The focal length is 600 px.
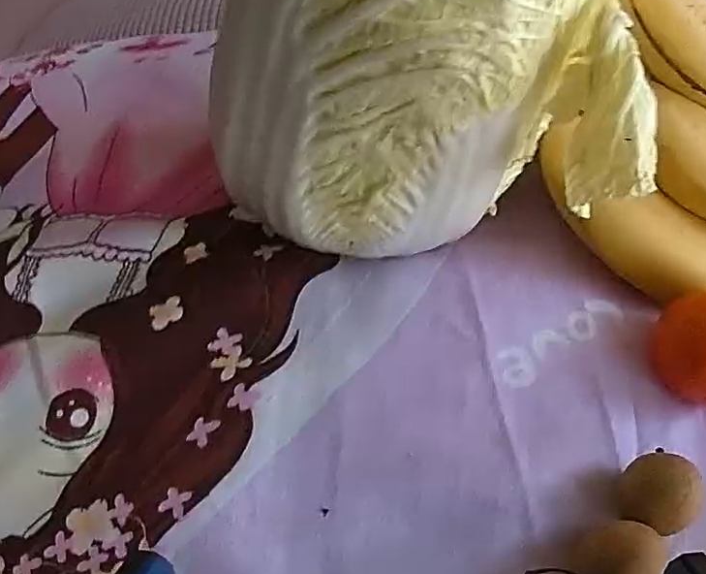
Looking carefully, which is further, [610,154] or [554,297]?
[554,297]

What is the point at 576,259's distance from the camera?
8.39 inches

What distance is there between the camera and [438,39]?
130 millimetres

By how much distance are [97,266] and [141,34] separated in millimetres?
275

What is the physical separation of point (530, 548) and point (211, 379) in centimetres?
11.2

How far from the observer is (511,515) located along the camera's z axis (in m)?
0.15

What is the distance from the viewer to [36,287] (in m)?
0.22

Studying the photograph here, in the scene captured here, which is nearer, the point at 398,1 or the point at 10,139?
the point at 398,1

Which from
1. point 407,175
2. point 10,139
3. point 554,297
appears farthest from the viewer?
point 10,139

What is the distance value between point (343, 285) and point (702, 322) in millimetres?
124

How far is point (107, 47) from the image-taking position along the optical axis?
1.197ft

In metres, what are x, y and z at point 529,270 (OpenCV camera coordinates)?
(0.064, -0.007, 0.210)

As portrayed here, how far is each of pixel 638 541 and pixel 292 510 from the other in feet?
0.32

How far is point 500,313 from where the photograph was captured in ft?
0.65

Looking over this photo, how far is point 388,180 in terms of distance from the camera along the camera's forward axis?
170 mm

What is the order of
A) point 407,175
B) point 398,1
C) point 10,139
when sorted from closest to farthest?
point 398,1 → point 407,175 → point 10,139

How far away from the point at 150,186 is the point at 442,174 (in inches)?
5.82

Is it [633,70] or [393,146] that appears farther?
[393,146]

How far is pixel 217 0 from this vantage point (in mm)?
416

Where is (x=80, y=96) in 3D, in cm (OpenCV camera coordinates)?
(-16.3, -11.9, 31.9)

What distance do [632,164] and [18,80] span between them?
38.4 centimetres

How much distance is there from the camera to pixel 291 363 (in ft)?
0.63

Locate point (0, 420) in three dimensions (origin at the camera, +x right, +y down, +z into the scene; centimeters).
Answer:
(-12.7, 4.1, 18.2)
